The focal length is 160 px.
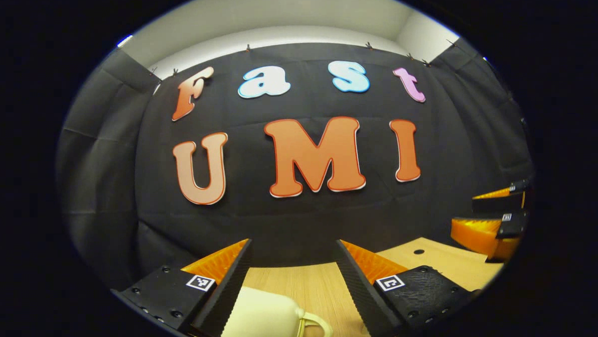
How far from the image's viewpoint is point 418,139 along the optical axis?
2.054 ft

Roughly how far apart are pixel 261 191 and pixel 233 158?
0.190 meters

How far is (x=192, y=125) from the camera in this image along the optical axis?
602 millimetres

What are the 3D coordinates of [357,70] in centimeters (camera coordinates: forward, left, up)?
(65.0, -30.7, 58.3)

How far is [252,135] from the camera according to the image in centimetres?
61.6

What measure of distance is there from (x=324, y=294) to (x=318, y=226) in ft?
1.070

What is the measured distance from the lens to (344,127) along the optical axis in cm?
62.9

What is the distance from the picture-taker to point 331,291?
413 millimetres

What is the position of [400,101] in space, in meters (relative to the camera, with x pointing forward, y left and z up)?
(0.632, -0.517, 0.393)

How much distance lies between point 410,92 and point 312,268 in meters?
1.150

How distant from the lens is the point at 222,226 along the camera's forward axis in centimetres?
59.5

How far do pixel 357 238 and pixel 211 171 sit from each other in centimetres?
72.7

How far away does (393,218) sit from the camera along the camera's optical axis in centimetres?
62.9

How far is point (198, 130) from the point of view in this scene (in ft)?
1.984

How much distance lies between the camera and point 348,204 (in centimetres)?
63.1

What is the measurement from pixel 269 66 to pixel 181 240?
3.533 ft

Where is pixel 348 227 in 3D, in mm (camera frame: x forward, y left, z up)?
(632, -218, -290)

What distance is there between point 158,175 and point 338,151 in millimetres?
857
